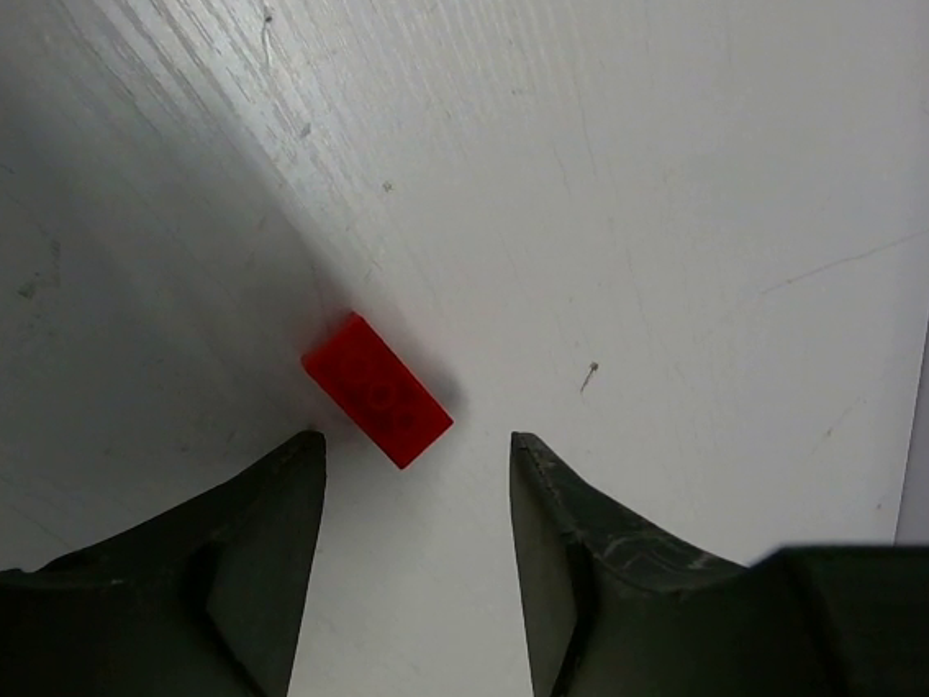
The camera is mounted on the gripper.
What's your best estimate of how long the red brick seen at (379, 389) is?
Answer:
35 mm.
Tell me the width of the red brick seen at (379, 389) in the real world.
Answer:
16 mm.
